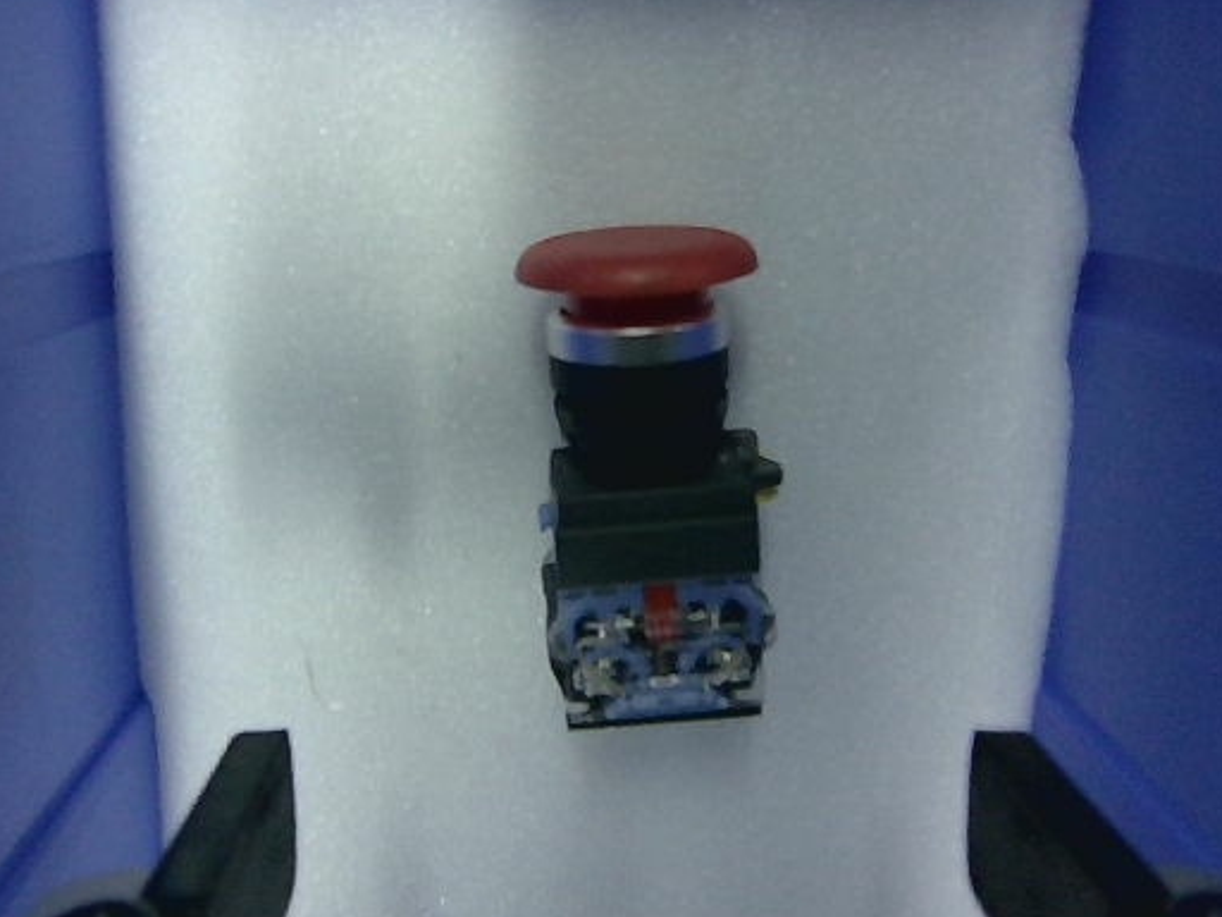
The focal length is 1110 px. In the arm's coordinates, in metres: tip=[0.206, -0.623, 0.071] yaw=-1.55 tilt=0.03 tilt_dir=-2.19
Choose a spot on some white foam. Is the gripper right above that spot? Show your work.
White foam: at (349, 134)
Going straight down, the gripper lands at: (630, 694)
Gap right in the image: about -0.045 m
Gap up in the image: about 0.092 m
Image right, in the arm's axes = (cos(yaw), sin(yaw)) = (cos(-1.55), sin(-1.55)) = (0.021, -1.000)
Image up, in the arm's axes = (-sin(yaw), cos(yaw)) = (1.000, 0.021)
Move = gap right * image right + gap up * image up = -0.045 * (0.021, -1.000) + 0.092 * (1.000, 0.021) = (0.091, 0.047) m
New position = tip + move = (0.206, -0.623) + (0.091, 0.047) = (0.297, -0.576) m
Distance to move = sqrt(0.091^2 + 0.047^2) = 0.102 m
Lined up (within 0.02 m)? 0.102 >= 0.02, so no
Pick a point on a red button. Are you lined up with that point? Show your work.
Red button: at (621, 278)
Going straight down, the gripper lands at: (630, 694)
Gap right in the image: about -0.001 m
Gap up in the image: about 0.068 m
Image right, in the arm's axes = (cos(yaw), sin(yaw)) = (cos(-1.55), sin(-1.55)) = (0.021, -1.000)
Image up, in the arm's axes = (-sin(yaw), cos(yaw)) = (1.000, 0.021)
Move = gap right * image right + gap up * image up = -0.001 * (0.021, -1.000) + 0.068 * (1.000, 0.021) = (0.068, 0.002) m
New position = tip + move = (0.206, -0.623) + (0.068, 0.002) = (0.274, -0.621) m
Distance to move = sqrt(0.068^2 + 0.002^2) = 0.068 m
Lined up (within 0.02 m)? 0.068 >= 0.02, so no
